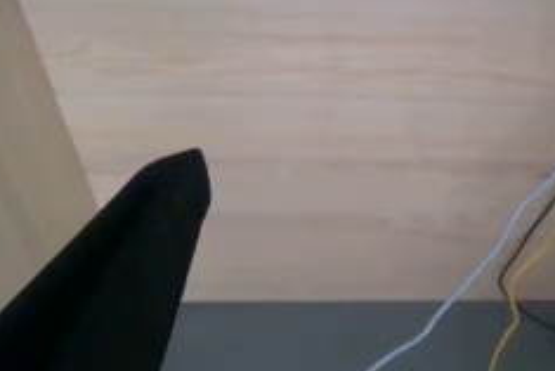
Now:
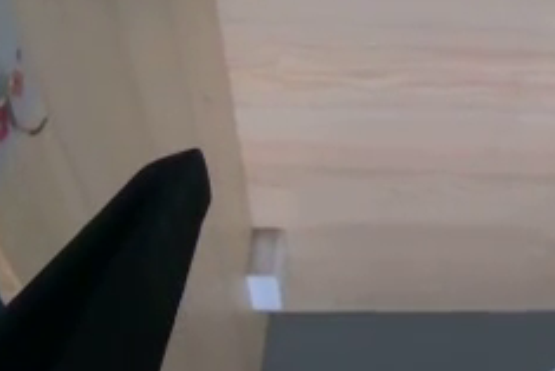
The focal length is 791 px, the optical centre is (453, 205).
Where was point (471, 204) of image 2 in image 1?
[313, 190]
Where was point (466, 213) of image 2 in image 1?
[311, 200]
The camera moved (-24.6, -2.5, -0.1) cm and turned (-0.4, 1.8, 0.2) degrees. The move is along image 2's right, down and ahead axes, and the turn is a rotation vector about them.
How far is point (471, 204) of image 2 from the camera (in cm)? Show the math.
Match in image 1: (313, 190)
Lens distortion: small
With the camera's turn undone = (313, 190) rotated by (0.4, -1.8, -0.2) degrees = (287, 185)
Parallax in x = 287 - 471 = -184 px
Pixels from centre = 287 - 453 = -166 px
Depth = (focal length × move right - pixels from centre × move ahead) / parallax = (791 × (-24.6) - (-166) × (-0.1)) / (-184) = (-19458.6 - 16.6) / (-184) = -19475.2 / (-184) = 105.8 cm
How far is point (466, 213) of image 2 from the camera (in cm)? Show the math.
Match in image 1: (311, 200)
Lens distortion: small
With the camera's turn undone = (311, 200) rotated by (0.4, -1.8, -0.2) degrees = (285, 195)
Parallax in x = 285 - 466 = -181 px
Pixels from centre = 285 - 453 = -168 px
Depth = (focal length × move right - pixels from centre × move ahead) / parallax = (791 × (-24.6) - (-168) × (-0.1)) / (-181) = (-19458.6 - 16.8) / (-181) = -19475.4 / (-181) = 107.6 cm
